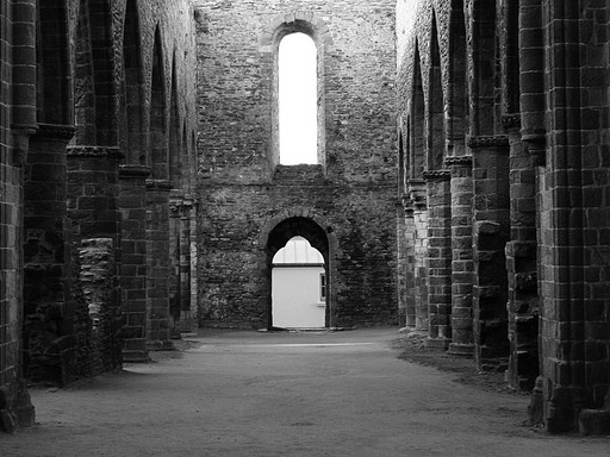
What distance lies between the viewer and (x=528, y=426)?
36.0 ft

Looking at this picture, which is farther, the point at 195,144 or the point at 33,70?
the point at 195,144

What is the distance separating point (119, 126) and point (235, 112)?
14.5m

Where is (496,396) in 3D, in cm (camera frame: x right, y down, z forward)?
(213, 188, 1383)

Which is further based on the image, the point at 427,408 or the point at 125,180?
the point at 125,180

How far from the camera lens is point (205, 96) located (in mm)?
31877

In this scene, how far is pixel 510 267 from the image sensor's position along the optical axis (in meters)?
13.7

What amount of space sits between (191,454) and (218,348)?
1526cm

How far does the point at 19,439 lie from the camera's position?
396 inches

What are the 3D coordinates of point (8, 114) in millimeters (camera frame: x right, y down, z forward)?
(-2570, -987, 10529)

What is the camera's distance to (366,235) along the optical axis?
31.9 meters

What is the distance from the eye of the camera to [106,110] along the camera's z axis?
57.2 ft

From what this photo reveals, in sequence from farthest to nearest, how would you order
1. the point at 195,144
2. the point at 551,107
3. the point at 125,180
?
the point at 195,144, the point at 125,180, the point at 551,107

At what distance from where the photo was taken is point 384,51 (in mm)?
32216

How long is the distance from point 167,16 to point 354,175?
29.8ft

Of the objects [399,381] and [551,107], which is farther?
[399,381]

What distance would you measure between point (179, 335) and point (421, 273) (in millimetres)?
5277

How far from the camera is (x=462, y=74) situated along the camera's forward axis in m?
20.4

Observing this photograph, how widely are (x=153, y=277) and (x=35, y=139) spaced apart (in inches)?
314

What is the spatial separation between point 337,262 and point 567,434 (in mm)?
21751

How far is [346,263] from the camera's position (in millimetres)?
31967

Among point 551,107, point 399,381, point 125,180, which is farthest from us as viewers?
point 125,180

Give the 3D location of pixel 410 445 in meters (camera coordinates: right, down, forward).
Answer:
(0.85, 1.76, 10.02)
